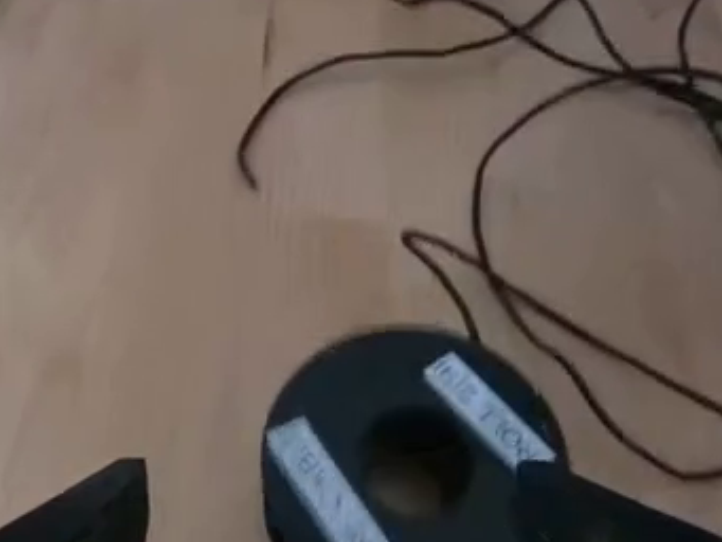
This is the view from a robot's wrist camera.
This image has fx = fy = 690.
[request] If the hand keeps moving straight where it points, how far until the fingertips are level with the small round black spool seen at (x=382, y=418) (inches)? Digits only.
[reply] 2.1
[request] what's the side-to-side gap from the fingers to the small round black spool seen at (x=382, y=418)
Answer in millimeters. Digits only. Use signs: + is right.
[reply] 16
